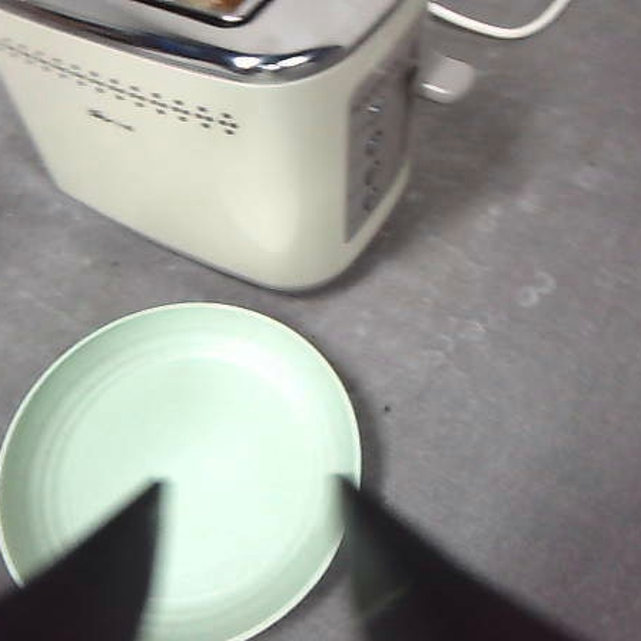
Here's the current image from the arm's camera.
| the toaster at [233, 129] in-plane gripper correction (m; positive means left and up) | (+0.01, +0.06) |
| lateral correction for the plate at [209, 399] | left |
